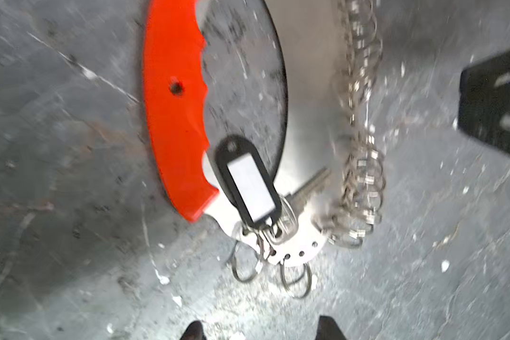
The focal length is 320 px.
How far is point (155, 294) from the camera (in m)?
0.15
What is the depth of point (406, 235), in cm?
21.9
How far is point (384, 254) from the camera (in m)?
0.21
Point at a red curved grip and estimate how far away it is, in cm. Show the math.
Position in the image: (174, 43)
Opposite edges: (144, 90), (206, 87)
Apparent span = √((206 - 144)² + (90 - 87)²) = 62 px
True span ≈ 3.0 cm
Depth = focal length · true span / apparent span = 320 · 3.0 / 62 = 15.5 cm
